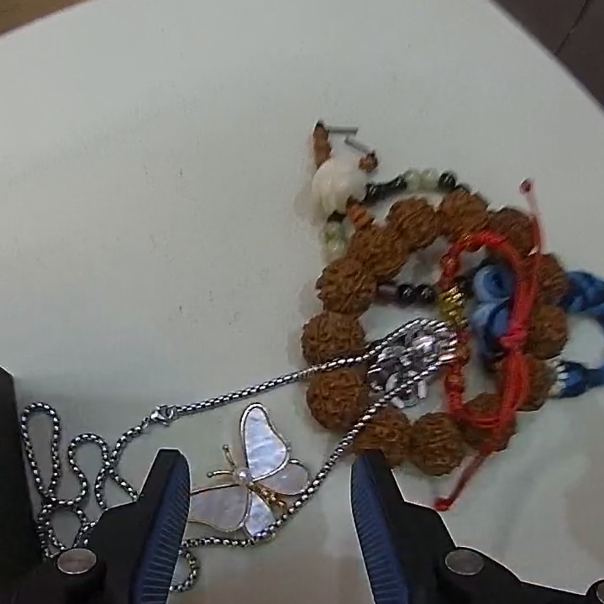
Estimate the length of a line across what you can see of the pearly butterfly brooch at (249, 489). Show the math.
True span: about 3.4 cm
Edges: (222, 532), (282, 437)
Apparent span = sqrt((282 - 222)^2 + (532 - 437)^2) = 112 px
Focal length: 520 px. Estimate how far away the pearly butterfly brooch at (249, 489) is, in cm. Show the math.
Distance from the camera = focal length * true span / apparent span = 520 * 3.4 / 112 = 15.8 cm
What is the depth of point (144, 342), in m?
0.163
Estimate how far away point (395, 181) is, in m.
0.186
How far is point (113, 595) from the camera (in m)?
0.071
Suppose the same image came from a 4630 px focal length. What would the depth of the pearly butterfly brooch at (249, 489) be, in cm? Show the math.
Distance from the camera = focal length * true span / apparent span = 4630 * 3.4 / 112 = 140.6 cm
